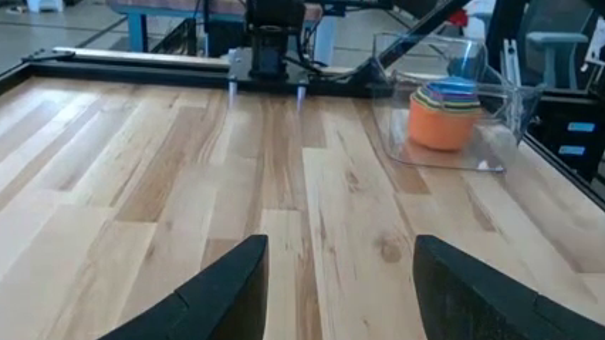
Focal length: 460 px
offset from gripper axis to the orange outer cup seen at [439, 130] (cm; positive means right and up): (14.0, -7.2)
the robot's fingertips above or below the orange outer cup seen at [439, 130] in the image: below
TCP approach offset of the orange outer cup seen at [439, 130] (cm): 41.3
